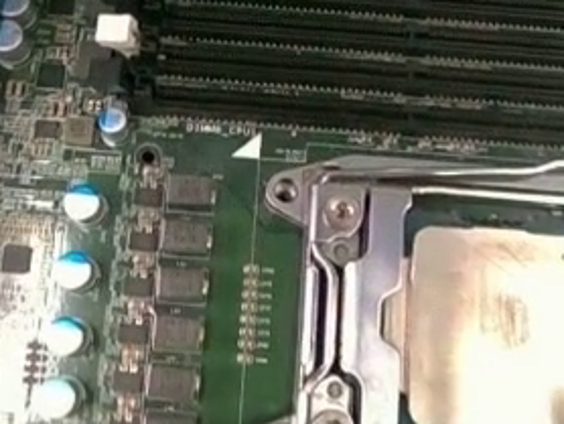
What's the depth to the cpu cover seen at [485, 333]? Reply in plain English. Relative to the camera, the cpu cover seen at [485, 333] sits at a depth of 17.3 cm.
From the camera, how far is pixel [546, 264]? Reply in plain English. From where the picture was taken, pixel [546, 264] is about 17.7 cm away.
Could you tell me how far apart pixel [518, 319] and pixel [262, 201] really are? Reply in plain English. The estimated distance from pixel [262, 201] to pixel [518, 319] is 6.0 cm.
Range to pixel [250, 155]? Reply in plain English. The camera is separated from pixel [250, 155] by 18.6 cm.
